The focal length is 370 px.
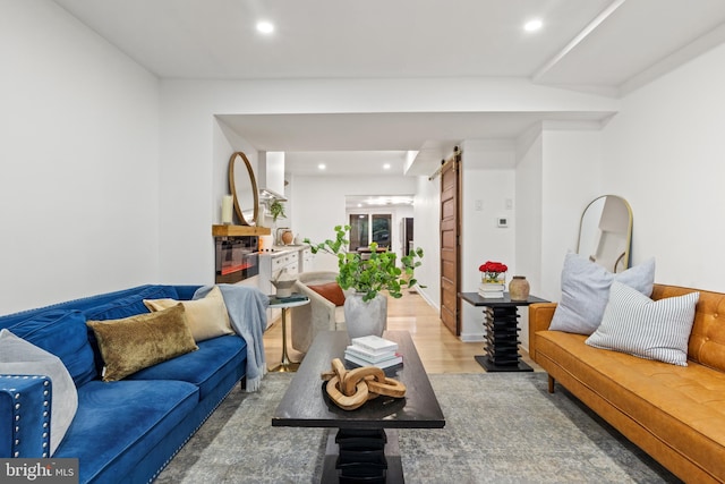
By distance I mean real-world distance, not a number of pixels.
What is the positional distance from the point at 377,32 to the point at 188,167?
1975mm

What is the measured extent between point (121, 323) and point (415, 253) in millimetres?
1696

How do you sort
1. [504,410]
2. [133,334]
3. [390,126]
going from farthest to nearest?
[390,126] > [504,410] > [133,334]

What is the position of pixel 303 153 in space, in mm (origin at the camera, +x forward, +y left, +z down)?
(6270, 999, -1485)

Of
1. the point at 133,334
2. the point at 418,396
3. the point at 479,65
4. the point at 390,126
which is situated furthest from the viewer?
the point at 390,126

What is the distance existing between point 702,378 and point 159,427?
8.51ft

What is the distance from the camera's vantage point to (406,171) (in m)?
6.41

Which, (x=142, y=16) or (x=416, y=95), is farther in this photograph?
(x=416, y=95)

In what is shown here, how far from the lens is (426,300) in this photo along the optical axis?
6777 millimetres

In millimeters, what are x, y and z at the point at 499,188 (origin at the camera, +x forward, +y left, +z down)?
(4164, -1523, -594)

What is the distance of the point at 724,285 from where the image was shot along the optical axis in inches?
90.7

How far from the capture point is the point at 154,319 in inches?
86.7

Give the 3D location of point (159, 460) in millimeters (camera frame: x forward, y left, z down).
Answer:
(1633, 890, 957)

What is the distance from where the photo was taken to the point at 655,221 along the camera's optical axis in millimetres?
2832

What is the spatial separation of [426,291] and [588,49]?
5060 millimetres

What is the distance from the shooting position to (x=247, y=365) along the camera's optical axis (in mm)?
2732

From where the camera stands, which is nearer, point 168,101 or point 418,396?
point 418,396

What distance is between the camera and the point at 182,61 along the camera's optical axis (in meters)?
2.99

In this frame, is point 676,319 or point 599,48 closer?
point 676,319

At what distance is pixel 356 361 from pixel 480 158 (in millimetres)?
3091

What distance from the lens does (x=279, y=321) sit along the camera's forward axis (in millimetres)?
4906

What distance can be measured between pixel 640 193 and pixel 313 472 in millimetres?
3129

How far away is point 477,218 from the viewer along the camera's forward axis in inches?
164
